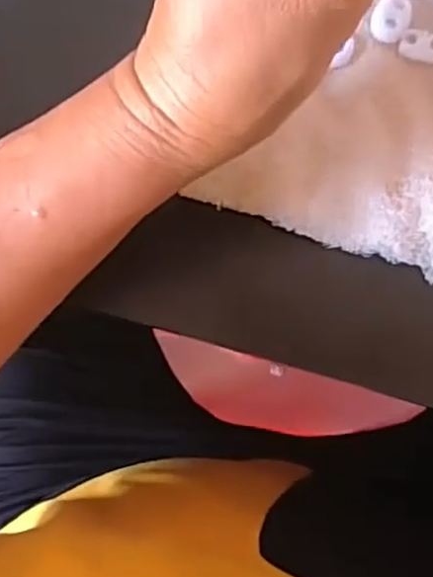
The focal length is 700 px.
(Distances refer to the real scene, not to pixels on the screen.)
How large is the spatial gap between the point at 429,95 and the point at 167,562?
0.220 m

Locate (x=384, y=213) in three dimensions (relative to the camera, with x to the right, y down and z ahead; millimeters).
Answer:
(69, -30, 297)

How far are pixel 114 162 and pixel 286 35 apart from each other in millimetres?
66

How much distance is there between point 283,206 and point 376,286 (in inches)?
2.15

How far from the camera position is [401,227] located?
29.7 centimetres

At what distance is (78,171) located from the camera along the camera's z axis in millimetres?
227

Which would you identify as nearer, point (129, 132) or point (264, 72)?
point (264, 72)

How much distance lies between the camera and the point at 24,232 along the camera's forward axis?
235mm

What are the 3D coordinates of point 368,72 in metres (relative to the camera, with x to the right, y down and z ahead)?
(0.063, -0.090, 0.309)

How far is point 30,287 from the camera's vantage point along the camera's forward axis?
0.833 ft

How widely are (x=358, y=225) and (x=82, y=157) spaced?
0.128 metres

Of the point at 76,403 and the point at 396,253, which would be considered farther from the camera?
the point at 76,403

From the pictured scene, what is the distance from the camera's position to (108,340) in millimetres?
561

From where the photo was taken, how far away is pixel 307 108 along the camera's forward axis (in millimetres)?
304

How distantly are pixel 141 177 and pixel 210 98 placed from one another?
0.034m

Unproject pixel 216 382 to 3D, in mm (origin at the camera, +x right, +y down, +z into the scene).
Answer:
(-1, 93, 684)

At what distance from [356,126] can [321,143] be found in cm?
1.6

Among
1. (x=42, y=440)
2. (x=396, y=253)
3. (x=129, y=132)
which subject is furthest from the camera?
(x=42, y=440)

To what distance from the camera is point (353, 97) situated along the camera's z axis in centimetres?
30.6

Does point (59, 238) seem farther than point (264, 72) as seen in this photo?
Yes

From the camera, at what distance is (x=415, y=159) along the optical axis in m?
0.298

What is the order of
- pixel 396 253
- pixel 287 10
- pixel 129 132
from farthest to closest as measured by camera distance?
1. pixel 396 253
2. pixel 129 132
3. pixel 287 10

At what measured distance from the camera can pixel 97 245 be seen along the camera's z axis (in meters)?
0.250
